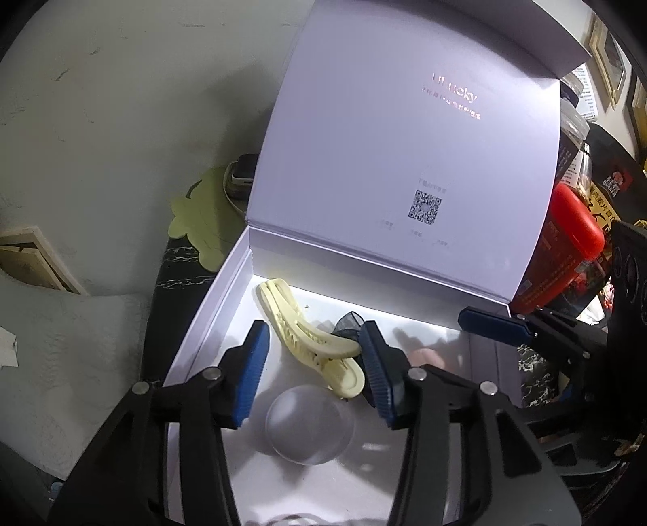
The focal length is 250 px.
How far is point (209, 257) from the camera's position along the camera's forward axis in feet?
0.700

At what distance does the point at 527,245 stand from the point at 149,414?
248mm

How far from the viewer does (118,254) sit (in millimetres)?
391

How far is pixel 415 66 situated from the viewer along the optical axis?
0.119 metres

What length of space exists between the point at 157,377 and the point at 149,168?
0.278 metres

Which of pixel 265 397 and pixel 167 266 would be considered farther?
pixel 167 266

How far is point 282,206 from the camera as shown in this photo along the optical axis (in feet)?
0.526

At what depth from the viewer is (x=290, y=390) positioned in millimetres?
126

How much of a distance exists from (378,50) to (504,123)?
0.104 meters

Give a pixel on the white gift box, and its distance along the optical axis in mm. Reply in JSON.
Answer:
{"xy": [202, 324], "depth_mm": 126}

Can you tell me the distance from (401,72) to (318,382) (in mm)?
221

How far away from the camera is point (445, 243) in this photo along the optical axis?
156 mm

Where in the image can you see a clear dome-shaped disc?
(309,429)

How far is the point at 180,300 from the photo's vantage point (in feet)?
0.605

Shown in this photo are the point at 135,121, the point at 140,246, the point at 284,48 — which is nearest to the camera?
the point at 284,48

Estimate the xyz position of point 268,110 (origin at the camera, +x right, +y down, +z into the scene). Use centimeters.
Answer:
(-5.4, -17.3, 24.9)

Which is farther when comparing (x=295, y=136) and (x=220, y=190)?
(x=220, y=190)

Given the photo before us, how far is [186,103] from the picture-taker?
0.726ft

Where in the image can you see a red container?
(566,251)

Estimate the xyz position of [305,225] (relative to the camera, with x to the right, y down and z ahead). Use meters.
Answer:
(-0.007, -0.022, 0.163)
